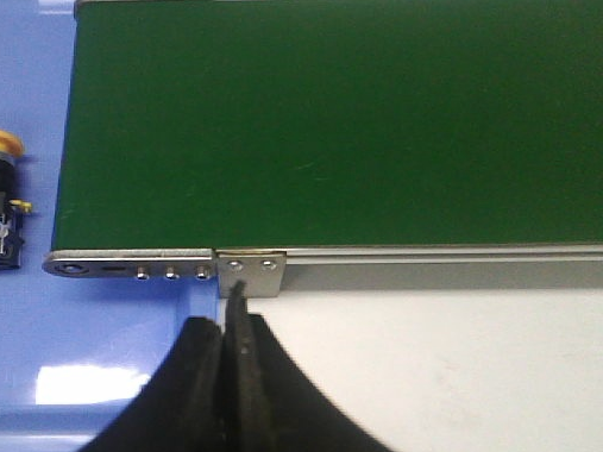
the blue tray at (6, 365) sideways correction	left by 11.3 cm
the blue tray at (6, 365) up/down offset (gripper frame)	down by 11.0 cm
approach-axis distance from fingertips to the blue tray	17.2 cm
